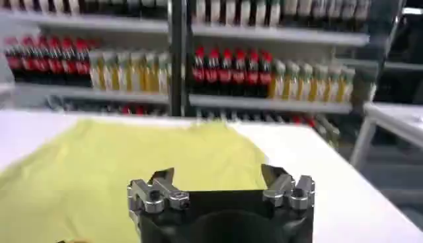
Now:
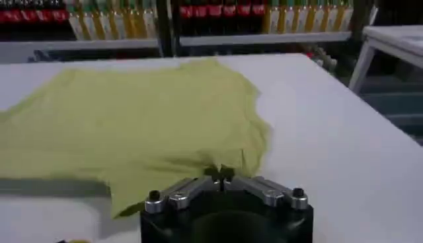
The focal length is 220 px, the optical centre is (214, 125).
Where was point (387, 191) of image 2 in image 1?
out of view
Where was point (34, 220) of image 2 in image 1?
out of view
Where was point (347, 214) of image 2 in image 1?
out of view
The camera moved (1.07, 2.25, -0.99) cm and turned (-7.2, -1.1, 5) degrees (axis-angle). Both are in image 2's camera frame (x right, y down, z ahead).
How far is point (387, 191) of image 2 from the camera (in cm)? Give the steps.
Match in image 1: out of view, so can't triangulate
Depth by eye ~ 27.0 cm
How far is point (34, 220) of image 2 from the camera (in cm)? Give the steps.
Match in image 1: out of view, so can't triangulate
Depth by eye ~ 24.3 cm
